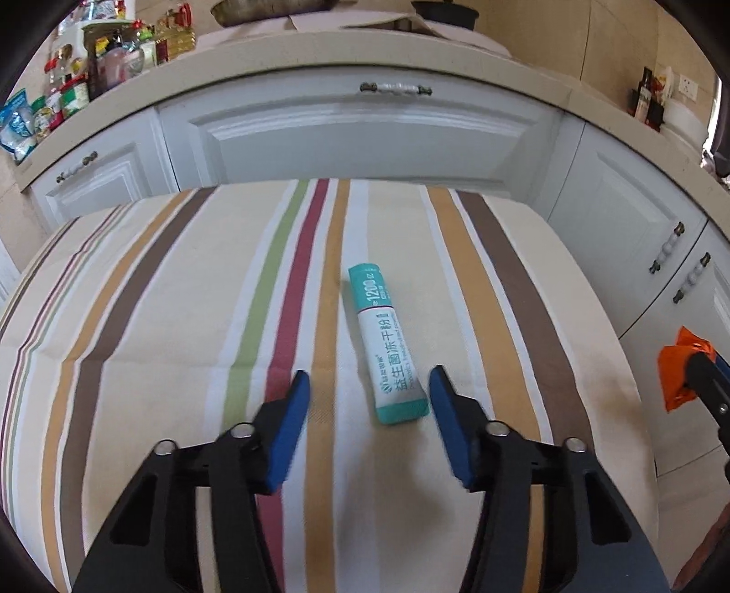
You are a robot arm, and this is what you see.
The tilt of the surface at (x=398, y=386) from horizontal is 6 deg.
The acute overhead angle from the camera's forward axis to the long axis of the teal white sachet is 15 deg.
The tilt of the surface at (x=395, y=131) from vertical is 1 deg.
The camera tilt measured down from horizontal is 48 deg.
